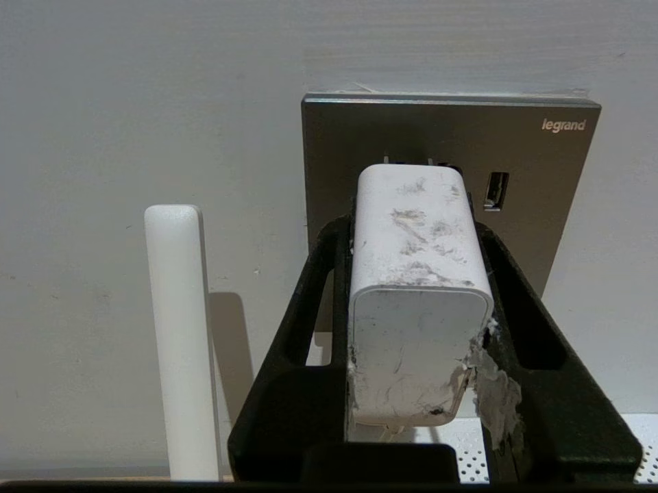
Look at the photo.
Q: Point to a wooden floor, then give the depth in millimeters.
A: I can't tell, because I don't see any wooden floor.
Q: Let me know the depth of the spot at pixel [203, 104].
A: 134 millimeters from the camera.
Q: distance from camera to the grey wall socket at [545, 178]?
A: The depth is 131 millimeters.
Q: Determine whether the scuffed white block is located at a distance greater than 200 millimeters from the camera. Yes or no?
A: no
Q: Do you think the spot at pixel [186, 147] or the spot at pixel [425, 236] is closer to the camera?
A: That would be the spot at pixel [425, 236].
